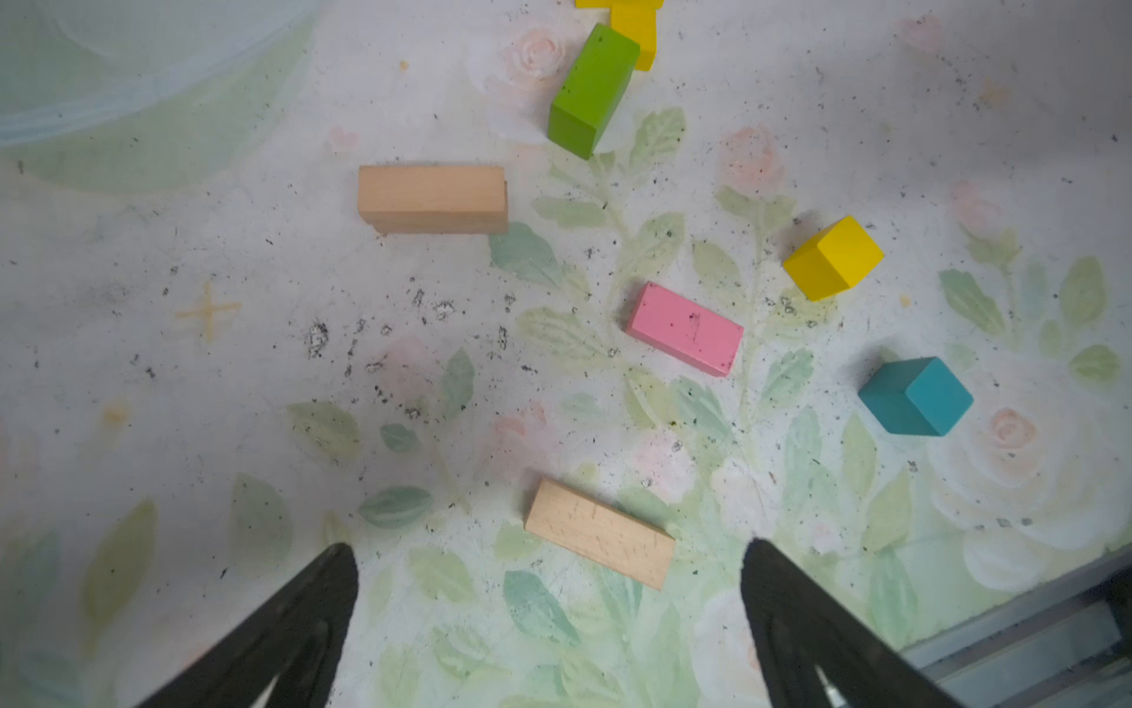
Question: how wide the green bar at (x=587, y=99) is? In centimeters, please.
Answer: 3.2 centimeters, roughly.

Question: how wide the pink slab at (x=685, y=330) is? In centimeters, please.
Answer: 3.0 centimeters, roughly.

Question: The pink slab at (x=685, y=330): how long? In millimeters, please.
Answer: Maybe 62 millimeters.

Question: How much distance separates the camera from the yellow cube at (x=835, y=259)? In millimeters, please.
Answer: 220 millimeters or so.

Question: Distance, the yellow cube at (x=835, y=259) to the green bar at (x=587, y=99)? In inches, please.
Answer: My estimate is 6.3 inches.

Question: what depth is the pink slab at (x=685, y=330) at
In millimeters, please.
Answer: Roughly 222 millimeters.

